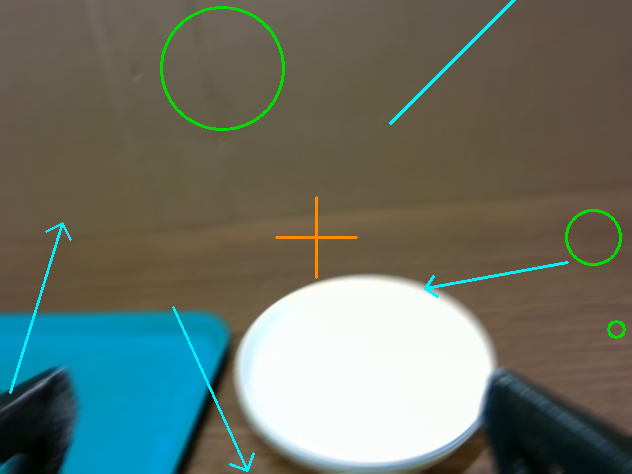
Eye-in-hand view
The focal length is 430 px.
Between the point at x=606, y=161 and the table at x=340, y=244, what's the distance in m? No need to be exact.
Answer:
0.36 m.
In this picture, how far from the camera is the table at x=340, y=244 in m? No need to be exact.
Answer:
0.54 m.
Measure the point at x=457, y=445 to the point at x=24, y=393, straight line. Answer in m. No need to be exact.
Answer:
0.25 m.
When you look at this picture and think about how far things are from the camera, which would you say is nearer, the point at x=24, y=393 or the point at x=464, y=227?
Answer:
The point at x=24, y=393.
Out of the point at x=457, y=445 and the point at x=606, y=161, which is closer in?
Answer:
The point at x=457, y=445.
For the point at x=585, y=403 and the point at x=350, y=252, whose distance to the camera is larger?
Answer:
The point at x=350, y=252.
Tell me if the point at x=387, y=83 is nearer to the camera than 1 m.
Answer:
Yes.
